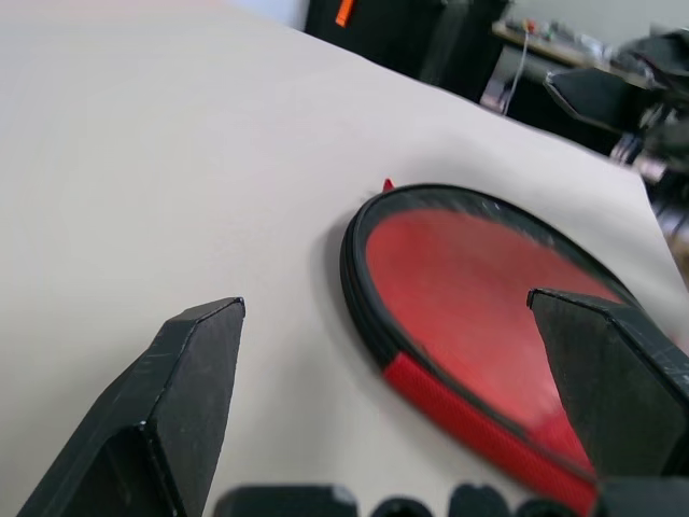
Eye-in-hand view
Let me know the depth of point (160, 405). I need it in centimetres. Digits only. 6.0
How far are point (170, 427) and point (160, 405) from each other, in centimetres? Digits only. 0.4
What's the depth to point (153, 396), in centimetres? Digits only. 6.1
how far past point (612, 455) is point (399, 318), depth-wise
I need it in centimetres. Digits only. 10.2
